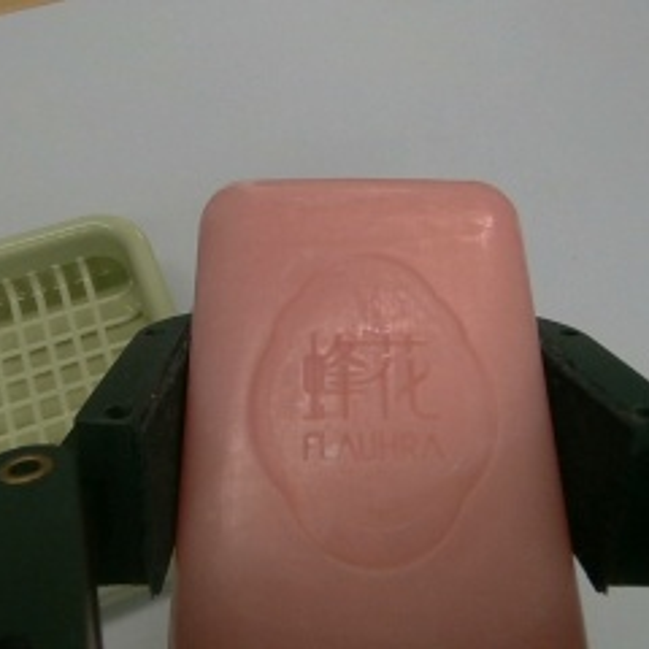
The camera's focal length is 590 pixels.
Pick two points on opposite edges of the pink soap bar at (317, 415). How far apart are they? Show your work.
Actual size: about 4.5 cm
Edges: (187, 415), (547, 415)
Size in pixels = 547 - 187 = 360 px
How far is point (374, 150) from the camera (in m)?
0.28
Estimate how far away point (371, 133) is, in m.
0.28
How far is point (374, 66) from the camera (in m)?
0.31
